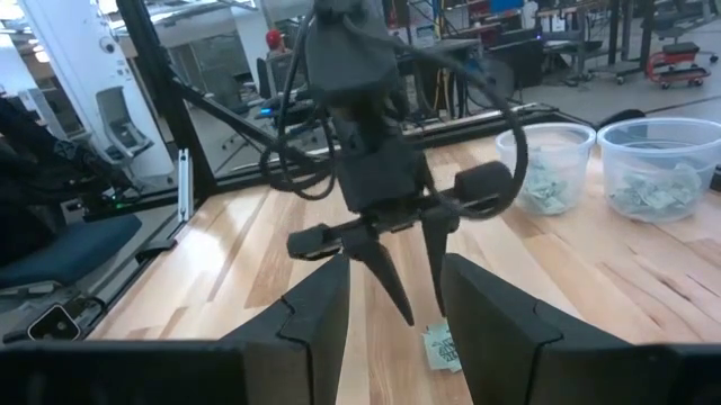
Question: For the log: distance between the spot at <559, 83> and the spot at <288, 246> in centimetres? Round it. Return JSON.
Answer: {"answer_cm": 442}

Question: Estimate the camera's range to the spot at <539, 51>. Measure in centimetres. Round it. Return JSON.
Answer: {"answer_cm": 348}

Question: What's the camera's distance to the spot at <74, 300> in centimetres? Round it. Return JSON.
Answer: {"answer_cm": 41}

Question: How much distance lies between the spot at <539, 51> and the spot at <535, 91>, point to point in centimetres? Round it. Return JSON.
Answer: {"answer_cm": 52}

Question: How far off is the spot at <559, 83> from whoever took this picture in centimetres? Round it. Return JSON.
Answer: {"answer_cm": 391}

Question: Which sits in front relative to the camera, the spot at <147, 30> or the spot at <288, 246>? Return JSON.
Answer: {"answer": "spot at <288, 246>"}

